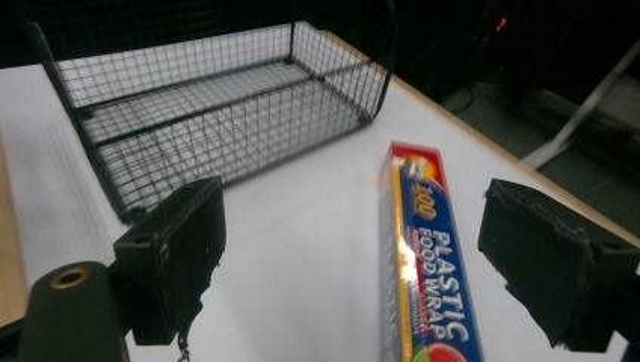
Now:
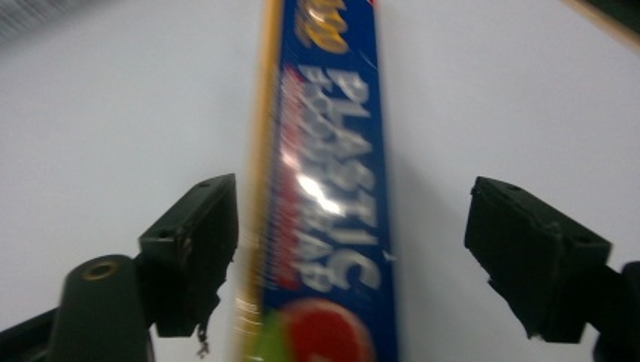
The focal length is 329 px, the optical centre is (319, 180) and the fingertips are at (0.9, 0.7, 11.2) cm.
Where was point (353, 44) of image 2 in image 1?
[439, 211]
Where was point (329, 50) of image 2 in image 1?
[427, 214]
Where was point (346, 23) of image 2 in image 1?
[434, 200]
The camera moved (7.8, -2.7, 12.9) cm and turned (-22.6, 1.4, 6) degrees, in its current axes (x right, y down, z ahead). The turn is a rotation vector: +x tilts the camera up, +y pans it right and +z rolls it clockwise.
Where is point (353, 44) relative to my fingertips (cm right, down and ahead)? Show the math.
Same point in image 1: (439, 211)
Lens distortion: small
With the camera's turn undone = (439, 211) rotated by (22.6, -1.4, -6) degrees = (431, 65)
Disparity in x = 431 − 353 = 78 px
Pixels from centre = 431 − 319 = 112 px
Depth = (focal length × move right − pixels from centre × move ahead) / disparity = (329 × 7.8 − 112 × 12.9) / 78 = (2566.2 − 1444.8) / 78 = 1121.4 / 78 = 14.4 cm
Right of the camera = (x − centre x) × depth / focal length = (353 − 319) × 14.4 / 329 = 1.5 cm
Down from the camera = (y − centre y) × depth / focal length = (44 − 180) × 14.4 / 329 = -6.0 cm
Offset = (right, down, depth) − fingertips = (1.5, -6.0, 14.4) − (0.9, 0.7, 11.2) = (0.6, -6.7, 3.2) cm
Between the fingers? no
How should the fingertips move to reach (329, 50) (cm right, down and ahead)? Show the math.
Same point in image 1: (427, 214)
Lens distortion: small
With the camera's turn undone = (427, 214) rotated by (22.6, -1.4, -6) degrees = (419, 70)
Disparity in x = 419 − 329 = 90 px
Pixels from centre = 419 − 319 = 100 px
Depth = (focal length × move right − pixels from centre × move ahead) / disparity = (329 × 7.8 − 100 × 12.9) / 90 = (2566.2 − 1290) / 90 = 1276.2 / 90 = 14.2 cm
Right of the camera = (x − centre x) × depth / focal length = (329 − 319) × 14.2 / 329 = 0.4 cm
Down from the camera = (y − centre y) × depth / focal length = (50 − 180) × 14.2 / 329 = -5.6 cm
Offset = (right, down, depth) − fingertips = (0.4, -5.6, 14.2) − (0.9, 0.7, 11.2) = (-0.5, -6.3, 3.0) cm
Between the fingers? no
